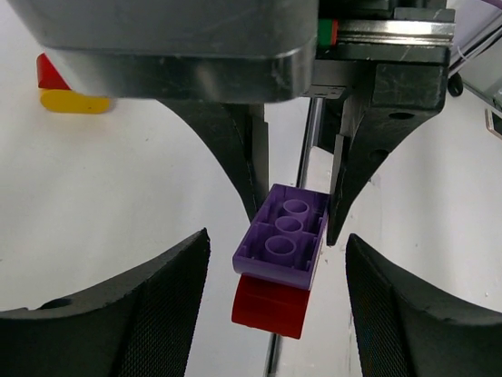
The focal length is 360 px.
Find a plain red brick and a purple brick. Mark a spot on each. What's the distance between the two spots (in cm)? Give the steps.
Plain red brick: at (270, 306), depth ≈ 14.6 cm
Purple brick: at (282, 235), depth ≈ 15.3 cm
Gap across the image ≈ 2.9 cm
Depth gap = 15.3 - 14.6 = 0.7 cm
Distance = sqrt(gap across the image^2 + depth gap^2) = sqrt(2.9^2 + 0.7^2) = 3.0 cm
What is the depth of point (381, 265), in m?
0.106
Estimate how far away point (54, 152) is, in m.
0.355
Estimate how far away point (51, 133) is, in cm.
36.1
